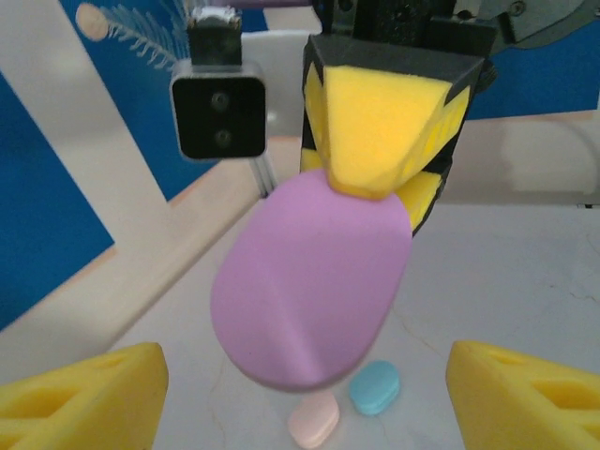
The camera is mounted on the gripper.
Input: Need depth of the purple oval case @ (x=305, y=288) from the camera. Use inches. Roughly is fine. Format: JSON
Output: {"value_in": 3}
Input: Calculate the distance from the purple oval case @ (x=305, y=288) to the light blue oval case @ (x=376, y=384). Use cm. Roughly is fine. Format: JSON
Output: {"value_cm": 35}
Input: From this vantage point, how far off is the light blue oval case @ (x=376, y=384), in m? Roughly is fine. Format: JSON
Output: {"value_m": 0.39}
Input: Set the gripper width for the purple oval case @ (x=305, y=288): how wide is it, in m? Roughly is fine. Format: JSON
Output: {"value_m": 0.04}
